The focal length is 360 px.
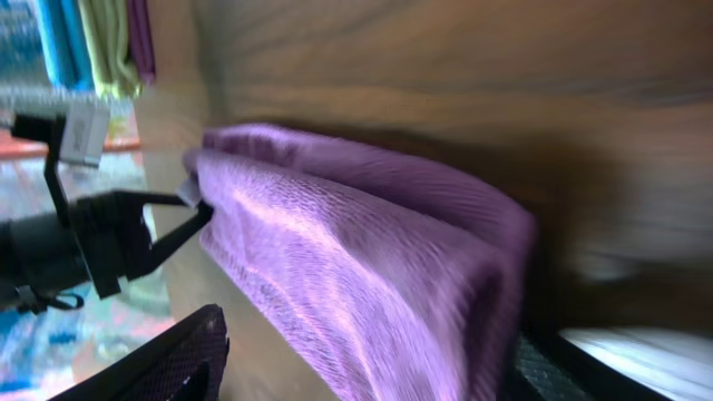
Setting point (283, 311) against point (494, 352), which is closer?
point (494, 352)

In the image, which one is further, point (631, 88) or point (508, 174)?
point (508, 174)

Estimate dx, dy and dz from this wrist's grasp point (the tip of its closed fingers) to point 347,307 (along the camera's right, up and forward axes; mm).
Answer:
(-2, -3, 32)

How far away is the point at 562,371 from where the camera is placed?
6.3 centimetres

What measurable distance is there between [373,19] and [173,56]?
31.2cm

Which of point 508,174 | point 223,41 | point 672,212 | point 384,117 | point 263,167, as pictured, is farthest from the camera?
point 223,41

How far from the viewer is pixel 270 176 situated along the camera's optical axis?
0.152 metres

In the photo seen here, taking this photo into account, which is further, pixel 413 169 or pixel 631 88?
pixel 413 169

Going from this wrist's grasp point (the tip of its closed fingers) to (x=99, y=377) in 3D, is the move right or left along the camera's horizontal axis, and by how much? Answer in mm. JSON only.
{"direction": "left", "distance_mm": 42}

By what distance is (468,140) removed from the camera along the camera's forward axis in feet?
0.299

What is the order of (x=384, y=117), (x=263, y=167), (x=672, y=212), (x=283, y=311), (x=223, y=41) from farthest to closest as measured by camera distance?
1. (x=223, y=41)
2. (x=283, y=311)
3. (x=263, y=167)
4. (x=384, y=117)
5. (x=672, y=212)

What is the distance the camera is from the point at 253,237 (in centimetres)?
20.5

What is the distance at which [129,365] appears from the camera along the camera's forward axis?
0.063m

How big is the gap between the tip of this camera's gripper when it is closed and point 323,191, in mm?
46

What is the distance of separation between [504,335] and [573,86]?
0.052m

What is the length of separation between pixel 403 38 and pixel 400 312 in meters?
0.076

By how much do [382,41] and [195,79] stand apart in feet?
0.778

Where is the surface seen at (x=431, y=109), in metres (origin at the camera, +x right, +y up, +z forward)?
(0.022, 0.024, 0.099)

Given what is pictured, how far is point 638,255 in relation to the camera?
0.066 m

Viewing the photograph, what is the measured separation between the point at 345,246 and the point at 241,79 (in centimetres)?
14.9

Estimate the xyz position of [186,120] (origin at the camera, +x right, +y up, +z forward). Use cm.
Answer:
(-16.2, 7.6, 35.1)

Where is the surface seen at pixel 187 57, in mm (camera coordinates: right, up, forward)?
(-139, 119, 302)

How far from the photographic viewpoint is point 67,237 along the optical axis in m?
0.238

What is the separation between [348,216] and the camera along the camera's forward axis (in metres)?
0.106

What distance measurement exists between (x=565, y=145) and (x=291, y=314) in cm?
14.4

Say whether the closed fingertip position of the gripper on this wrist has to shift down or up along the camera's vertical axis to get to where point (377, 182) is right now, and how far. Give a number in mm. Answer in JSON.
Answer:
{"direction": "up", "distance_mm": 40}

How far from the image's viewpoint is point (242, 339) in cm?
33.7
